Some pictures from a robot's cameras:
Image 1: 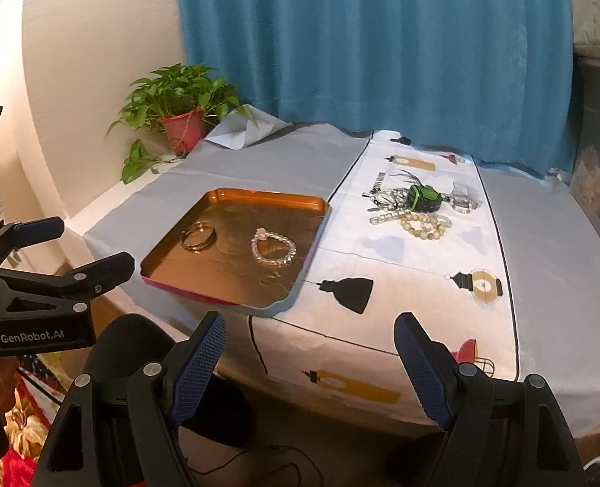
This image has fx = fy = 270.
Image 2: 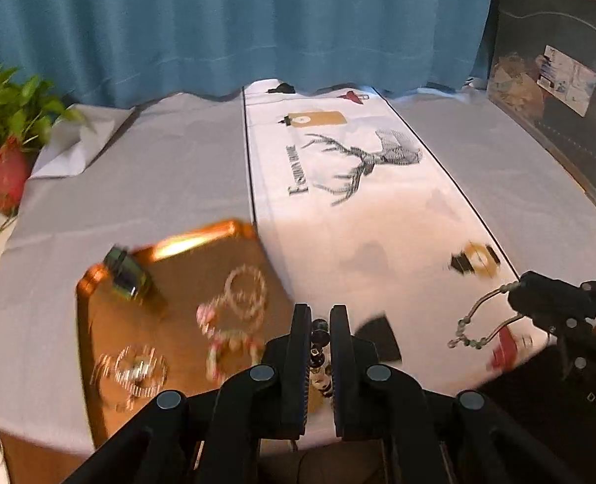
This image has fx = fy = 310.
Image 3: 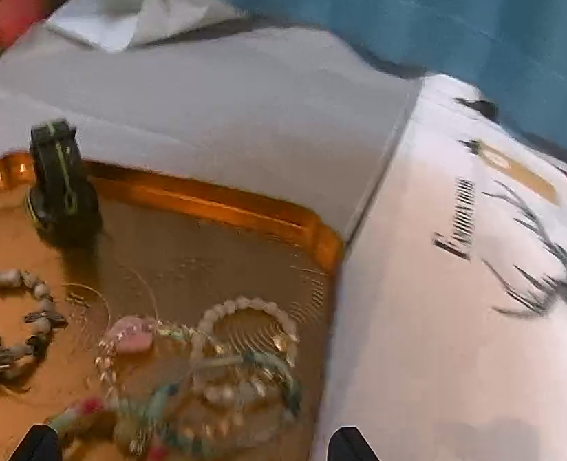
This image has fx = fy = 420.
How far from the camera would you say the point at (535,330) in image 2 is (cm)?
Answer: 27.3
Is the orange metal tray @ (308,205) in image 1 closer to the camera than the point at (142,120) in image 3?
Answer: no
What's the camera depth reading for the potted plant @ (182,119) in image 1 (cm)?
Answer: 66.0
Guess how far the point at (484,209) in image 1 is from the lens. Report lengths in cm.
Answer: 43.4
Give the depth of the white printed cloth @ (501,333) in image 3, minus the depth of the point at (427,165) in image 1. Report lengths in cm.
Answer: -35.9
